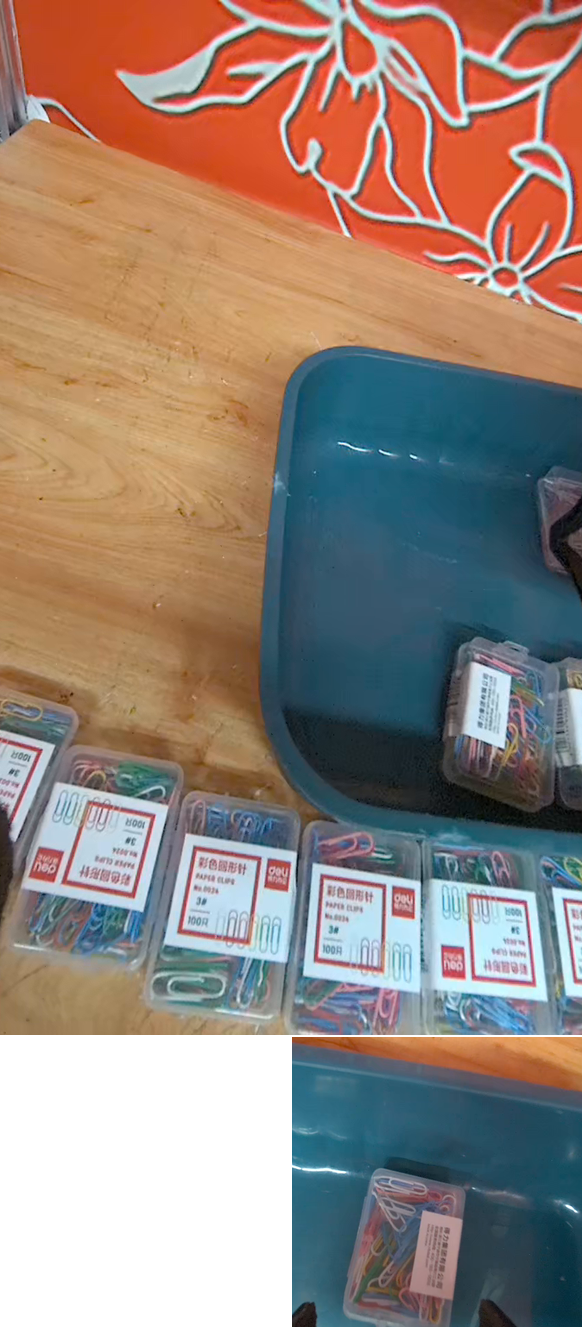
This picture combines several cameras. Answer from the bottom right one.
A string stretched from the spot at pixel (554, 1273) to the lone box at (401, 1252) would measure 98 millimeters.
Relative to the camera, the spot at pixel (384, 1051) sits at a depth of 158 millimeters.
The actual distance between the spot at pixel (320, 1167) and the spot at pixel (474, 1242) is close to 103 millimeters.
